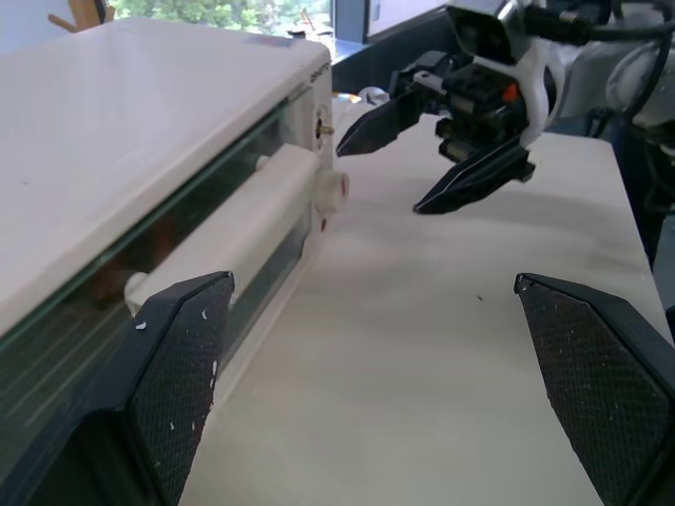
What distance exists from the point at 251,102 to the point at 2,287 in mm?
145

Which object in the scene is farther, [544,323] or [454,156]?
[454,156]

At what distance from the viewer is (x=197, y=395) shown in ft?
0.257

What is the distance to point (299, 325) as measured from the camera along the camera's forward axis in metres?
0.339

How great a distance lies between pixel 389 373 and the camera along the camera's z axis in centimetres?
30.5

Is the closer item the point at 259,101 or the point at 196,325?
the point at 196,325

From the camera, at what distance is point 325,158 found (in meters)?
0.301

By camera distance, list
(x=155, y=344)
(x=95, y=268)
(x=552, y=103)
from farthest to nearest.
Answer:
(x=552, y=103), (x=95, y=268), (x=155, y=344)

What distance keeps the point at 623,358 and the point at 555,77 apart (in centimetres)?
25.7

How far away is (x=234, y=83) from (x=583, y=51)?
22.6 cm

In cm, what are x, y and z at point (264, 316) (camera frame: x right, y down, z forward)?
(-5.4, 4.6, 30.7)

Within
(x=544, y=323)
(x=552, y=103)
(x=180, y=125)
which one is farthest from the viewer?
(x=552, y=103)

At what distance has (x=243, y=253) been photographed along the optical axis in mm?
185

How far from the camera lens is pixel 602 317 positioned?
0.237ft

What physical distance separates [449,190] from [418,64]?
11.9 centimetres

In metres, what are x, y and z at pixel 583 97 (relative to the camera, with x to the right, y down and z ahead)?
(0.172, -0.110, 0.288)

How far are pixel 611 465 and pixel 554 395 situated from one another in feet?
0.063

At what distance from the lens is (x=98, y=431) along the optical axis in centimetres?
5.5

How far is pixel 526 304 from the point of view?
0.098 m

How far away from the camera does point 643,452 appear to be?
0.061 meters

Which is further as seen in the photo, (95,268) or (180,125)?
(180,125)

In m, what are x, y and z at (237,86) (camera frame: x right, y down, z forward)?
(-0.058, -0.098, 0.242)

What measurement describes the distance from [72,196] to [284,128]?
14.3cm
